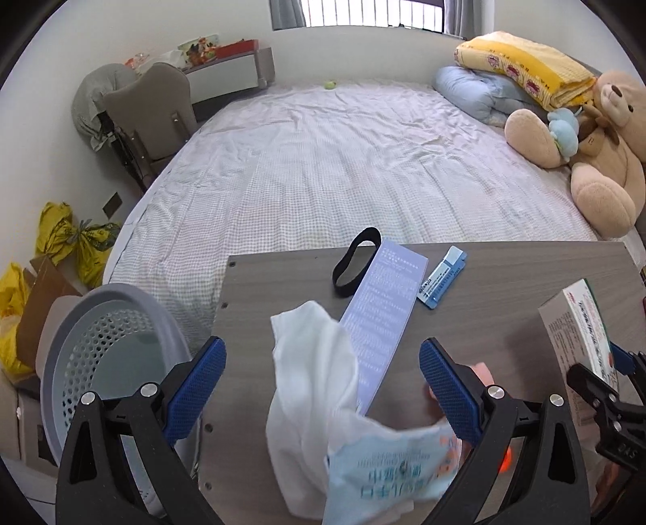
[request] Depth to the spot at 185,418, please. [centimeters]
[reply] Maybe 6cm.
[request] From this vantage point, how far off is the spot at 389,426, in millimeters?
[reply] Maybe 151mm.
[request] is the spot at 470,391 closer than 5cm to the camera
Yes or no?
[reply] no
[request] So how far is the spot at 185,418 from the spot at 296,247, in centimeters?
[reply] Just about 33cm.
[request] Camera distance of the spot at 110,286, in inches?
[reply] It's roughly 8in from the lens.
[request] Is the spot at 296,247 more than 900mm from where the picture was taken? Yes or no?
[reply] no
